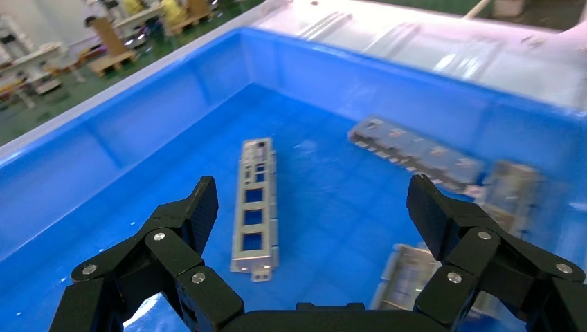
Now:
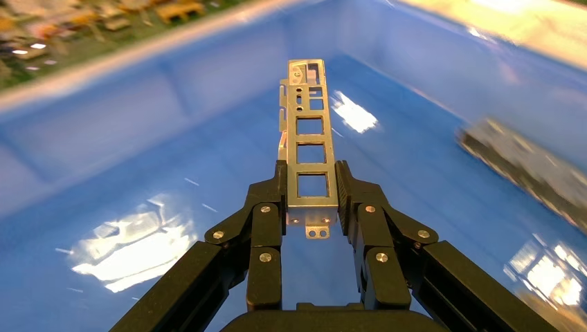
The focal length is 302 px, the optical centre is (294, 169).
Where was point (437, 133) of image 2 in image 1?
[335, 136]
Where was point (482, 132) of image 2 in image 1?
[366, 129]
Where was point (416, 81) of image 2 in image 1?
[314, 97]
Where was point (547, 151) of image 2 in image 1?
[412, 134]
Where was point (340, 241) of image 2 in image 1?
hidden
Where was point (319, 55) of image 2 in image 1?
[231, 88]
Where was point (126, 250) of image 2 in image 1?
hidden
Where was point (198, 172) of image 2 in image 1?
[135, 212]
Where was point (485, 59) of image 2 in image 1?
[354, 72]
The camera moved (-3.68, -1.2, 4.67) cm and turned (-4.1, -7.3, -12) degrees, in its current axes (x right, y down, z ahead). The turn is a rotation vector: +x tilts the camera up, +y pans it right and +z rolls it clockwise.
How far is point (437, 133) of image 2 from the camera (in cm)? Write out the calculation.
Match in image 1: (335, 136)
Lens distortion: small
Corrected for the turn = (335, 136) rotated by (4.1, 7.3, 12) degrees = (384, 127)
Disparity in x = 384 - 437 = -53 px
Pixels from centre = 384 - 294 = 90 px
Depth = (focal length · move right - pixels from centre · move ahead) / disparity = (302 · (-3.68) - 90 · 4.67) / (-53) = (-1111.36 - 420.3) / (-53) = -1531.66 / (-53) = 28.9 cm
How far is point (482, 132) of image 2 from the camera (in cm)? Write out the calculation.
Match in image 1: (366, 129)
Lens distortion: small
Corrected for the turn = (366, 129) rotated by (4.1, 7.3, 12) degrees = (418, 126)
Disparity in x = 418 - 482 = -64 px
Pixels from centre = 418 - 294 = 124 px
Depth = (focal length · move right - pixels from centre · move ahead) / disparity = (302 · (-3.68) - 124 · 4.67) / (-64) = (-1111.36 - 579.08) / (-64) = -1690.44 / (-64) = 26.4 cm
